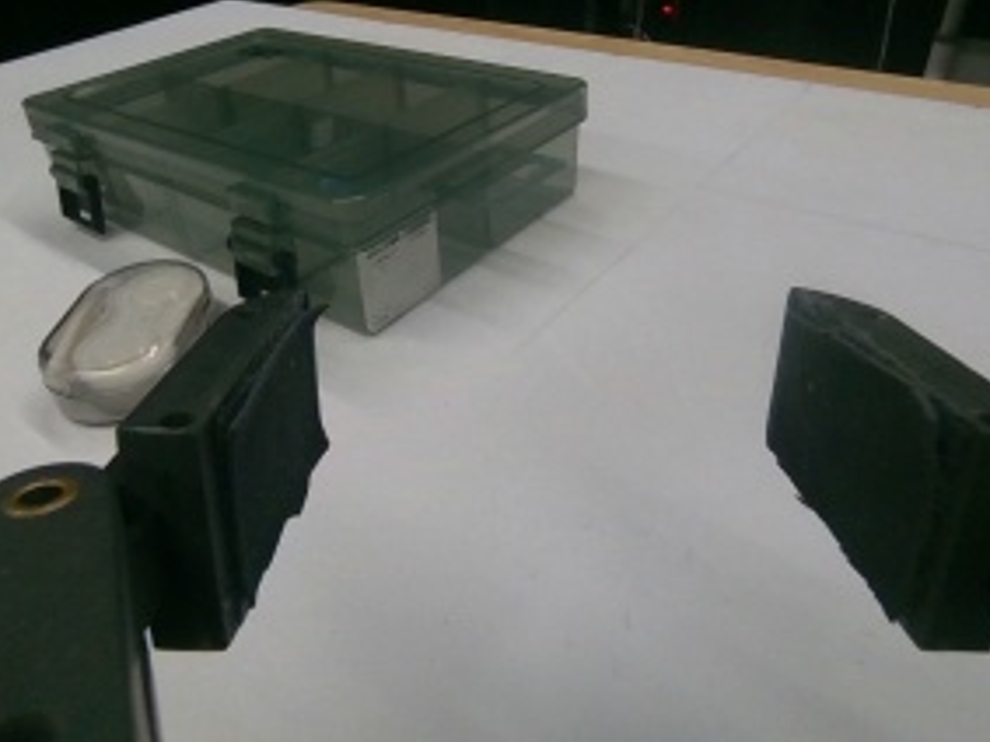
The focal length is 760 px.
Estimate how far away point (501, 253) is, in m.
0.281
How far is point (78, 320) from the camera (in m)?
0.229
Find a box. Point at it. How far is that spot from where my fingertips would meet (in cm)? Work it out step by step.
Where the fingertips would meet: at (544, 366), depth ≈ 11.2 cm
Box: at (246, 162), depth ≈ 24.1 cm
Ahead = object depth - fingertip depth = 24.1 - 11.2 = 12.9 cm
Right of the fingertips ≈ -8.4 cm
Down from the fingertips ≈ -5.7 cm
Straight-line distance = sqrt(ahead^2 + right^2 + down^2) = sqrt(12.9^2 + (-8.4)^2 + (-5.7)^2) = 16.4 cm
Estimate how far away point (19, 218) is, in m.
0.329
